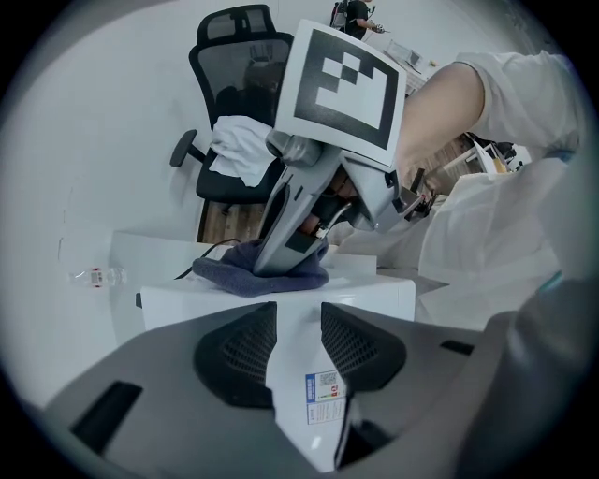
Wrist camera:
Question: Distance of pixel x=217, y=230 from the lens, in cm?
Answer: Somewhere near 108.2cm.

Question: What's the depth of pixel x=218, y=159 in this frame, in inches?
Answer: Pixel x=218, y=159 sits about 27.2in away.

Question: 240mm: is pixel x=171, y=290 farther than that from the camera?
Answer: no

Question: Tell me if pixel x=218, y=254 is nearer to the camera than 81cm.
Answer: yes

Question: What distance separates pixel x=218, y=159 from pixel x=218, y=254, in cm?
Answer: Best guess: 65.5cm.

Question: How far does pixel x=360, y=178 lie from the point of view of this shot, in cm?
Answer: 8.8cm, roughly.

